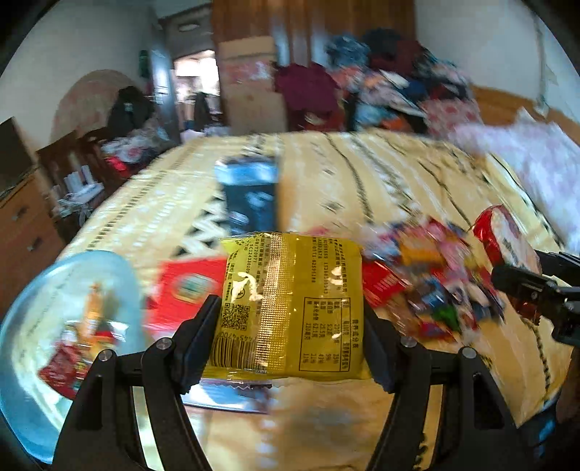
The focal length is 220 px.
Query: Along the viewing direction, how far away is the yellow bedspread at <363, 174>?
Result: ~0.714m
Query: Next, the distance between the dark blue box at <250, 192> and pixel <341, 192>.
Result: ~0.347m
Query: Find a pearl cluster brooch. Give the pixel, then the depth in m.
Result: No pearl cluster brooch visible
Query: Give the depth of pixel <127, 358> relative to the camera.
Result: ~0.061m
